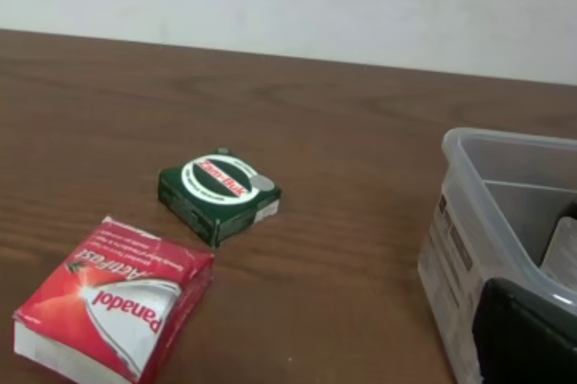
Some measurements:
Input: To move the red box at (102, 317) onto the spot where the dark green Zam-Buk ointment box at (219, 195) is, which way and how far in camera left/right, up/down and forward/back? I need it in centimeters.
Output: Right by 5.6 centimeters; up by 4.5 centimeters; forward by 10.1 centimeters.
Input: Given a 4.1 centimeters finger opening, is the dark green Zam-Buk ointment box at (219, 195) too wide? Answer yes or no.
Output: Yes.
